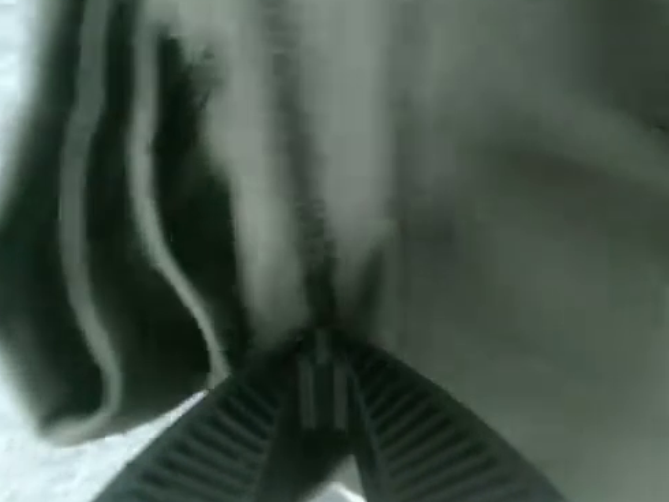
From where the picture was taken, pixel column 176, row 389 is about 5 inches away.
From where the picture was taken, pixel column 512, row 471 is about 3 inches away.
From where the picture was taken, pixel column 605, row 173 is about 5 inches away.
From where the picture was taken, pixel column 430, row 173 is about 5 inches away.
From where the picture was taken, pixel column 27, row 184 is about 5 inches away.
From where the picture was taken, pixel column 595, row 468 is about 6 inches away.
